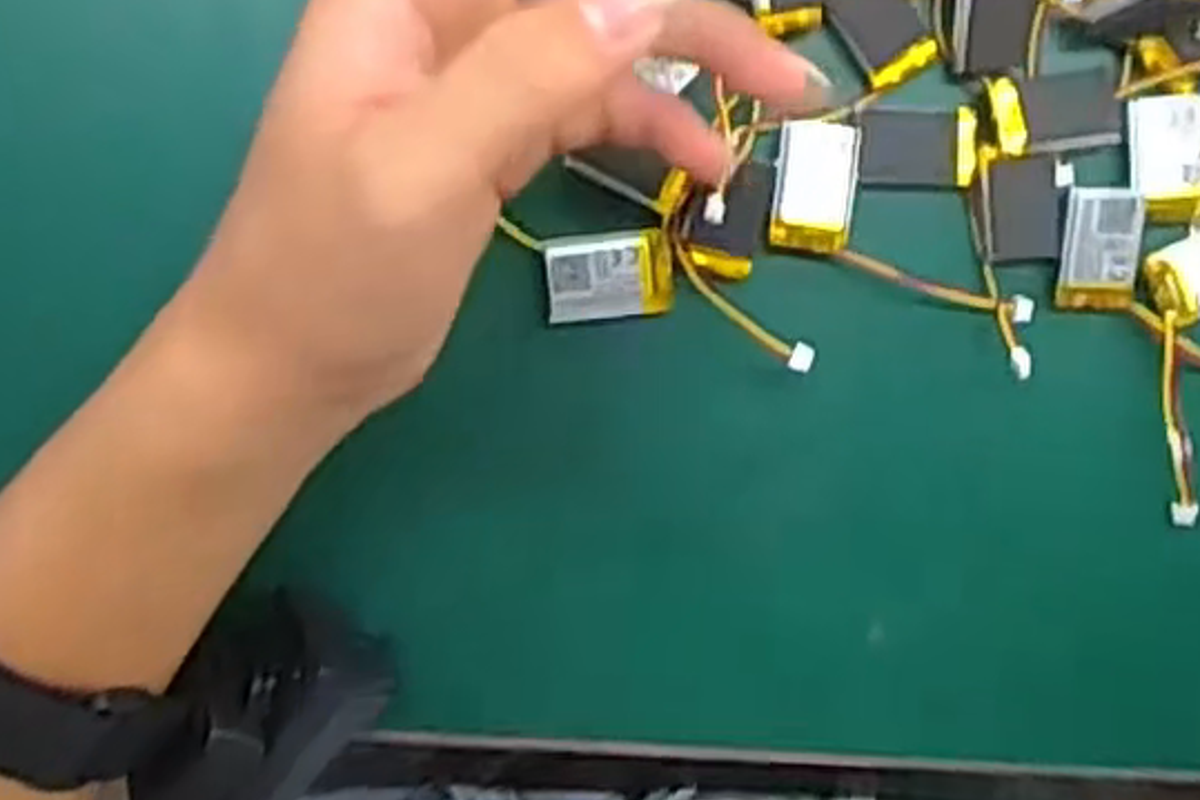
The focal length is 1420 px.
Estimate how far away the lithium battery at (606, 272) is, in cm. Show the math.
Edge pixels: (543, 283), (671, 271)
Physical span: about 3.3 cm
Apparent span = sqrt((671 - 543)^2 + (283 - 271)^2) = 129 px
Depth = focal length * physical span / apparent span = 1420 * 3.3 / 129 = 36.3 cm
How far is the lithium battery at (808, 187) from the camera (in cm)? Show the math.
Edge pixels: (824, 119), (809, 253)
Physical span: about 3.5 cm
Apparent span = sqrt((824 - 809)^2 + (253 - 119)^2) = 135 px
Depth = focal length * physical span / apparent span = 1420 * 3.5 / 135 = 36.8 cm
